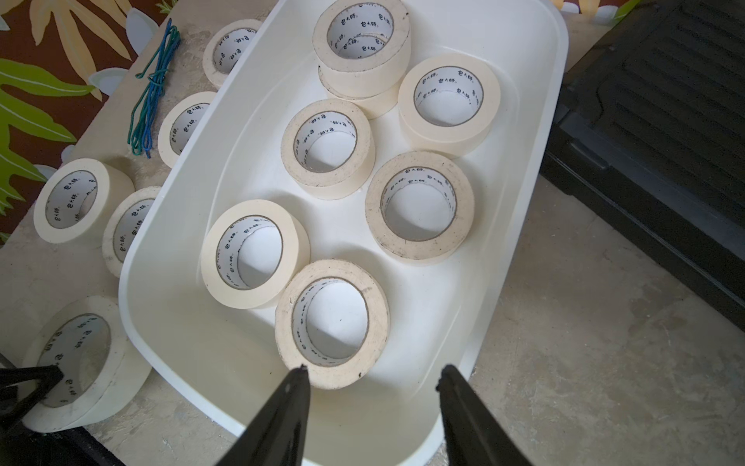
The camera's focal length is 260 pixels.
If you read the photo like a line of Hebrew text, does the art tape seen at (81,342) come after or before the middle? after
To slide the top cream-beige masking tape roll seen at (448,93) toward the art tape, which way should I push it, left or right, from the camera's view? left
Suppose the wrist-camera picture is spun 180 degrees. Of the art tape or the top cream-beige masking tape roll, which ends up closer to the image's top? the art tape
